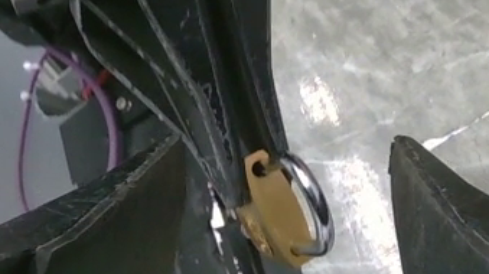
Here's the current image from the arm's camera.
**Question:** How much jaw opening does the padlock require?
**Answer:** About 3.0 centimeters.

